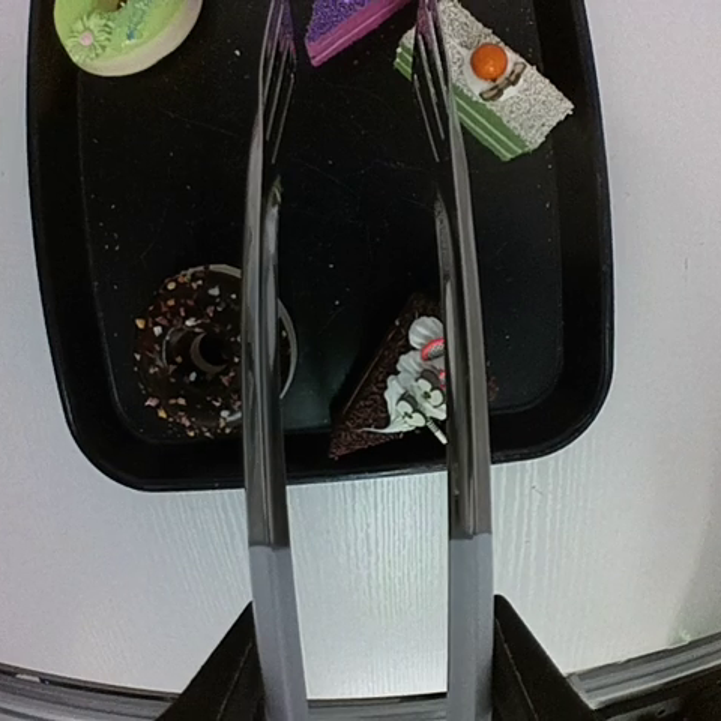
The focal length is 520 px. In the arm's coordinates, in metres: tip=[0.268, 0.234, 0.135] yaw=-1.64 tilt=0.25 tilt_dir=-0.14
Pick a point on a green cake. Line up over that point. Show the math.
Green cake: pixel (506, 104)
Going straight down, the gripper lands at: (372, 437)
Gap right in the picture ≈ 0.050 m
Gap up in the picture ≈ 0.126 m
Picture right, in the arm's axes = (cos(yaw), sin(yaw)) = (cos(-1.64), sin(-1.64)) = (-0.069, -0.998)
Picture up, in the arm's axes = (-sin(yaw), cos(yaw)) = (0.998, -0.069)
Move = gap right × picture right + gap up × picture up = 0.050 × (-0.069, -0.998) + 0.126 × (0.998, -0.069) = (0.122, -0.059) m
Goal = tip + move = (0.268, 0.234) + (0.122, -0.059) = (0.390, 0.175) m
Distance to move = √(0.122² + (-0.059)²) = 0.136 m
Lined up to begin with (within 0.02 m)? 0.136 ≥ 0.02, so no
